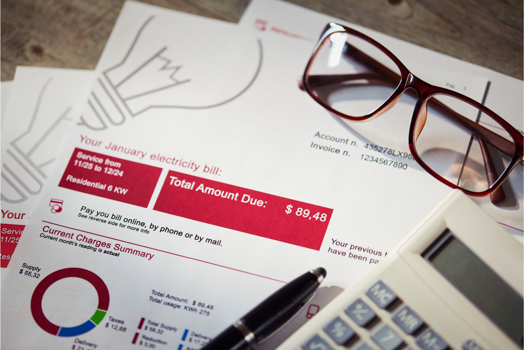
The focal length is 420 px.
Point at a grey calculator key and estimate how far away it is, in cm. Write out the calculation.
Location: (339, 331)
Edges: (328, 323), (349, 339)
Size in the image = sqrt((349 - 328)**2 + (339 - 323)**2) = 26 px
Actual size ~ 1.0 cm
Distance from the camera = focal length * actual size / size in the image = 420 * 1.0 / 26 = 16.2 cm
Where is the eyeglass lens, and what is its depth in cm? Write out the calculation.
Location: (463, 143)
Edges: (420, 110), (501, 174)
Size in the image = sqrt((501 - 420)**2 + (174 - 110)**2) = 103 px
Actual size ~ 5.5 cm
Distance from the camera = focal length * actual size / size in the image = 420 * 5.5 / 103 = 22.4 cm
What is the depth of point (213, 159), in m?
0.233
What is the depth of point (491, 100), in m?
0.237
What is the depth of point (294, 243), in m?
0.215
